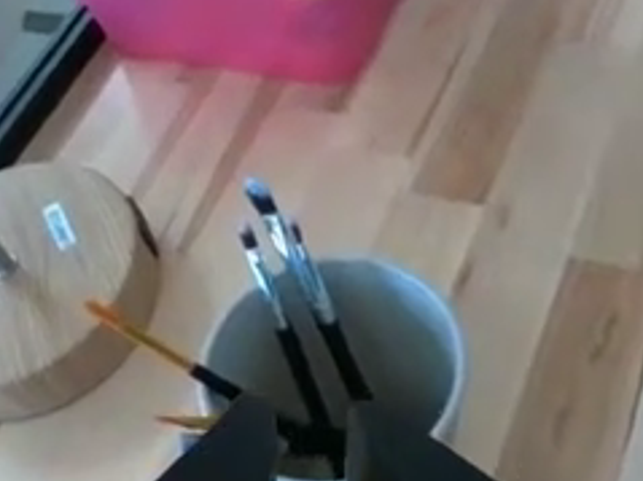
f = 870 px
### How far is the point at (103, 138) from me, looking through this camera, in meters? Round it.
0.51 meters

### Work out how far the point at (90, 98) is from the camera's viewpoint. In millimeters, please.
540 millimeters

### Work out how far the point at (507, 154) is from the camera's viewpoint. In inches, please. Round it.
18 inches

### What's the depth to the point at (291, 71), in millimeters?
507 millimeters

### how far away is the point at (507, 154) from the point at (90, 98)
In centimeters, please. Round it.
26 centimeters

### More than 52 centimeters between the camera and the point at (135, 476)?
no

